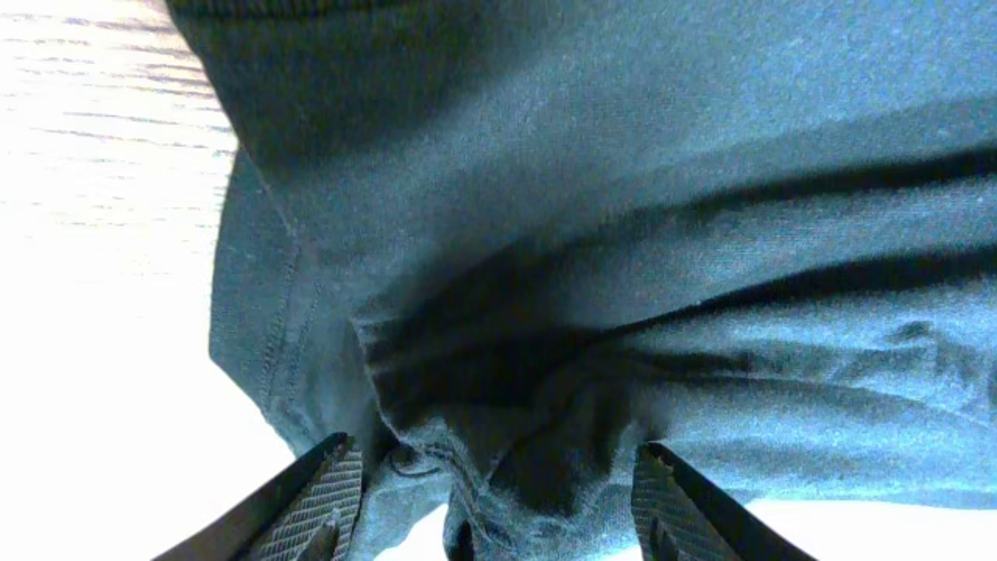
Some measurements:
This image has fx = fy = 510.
Is the grey garment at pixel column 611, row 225 less than 0.1 m from the gripper's fingertips? Answer yes or no.
=> yes
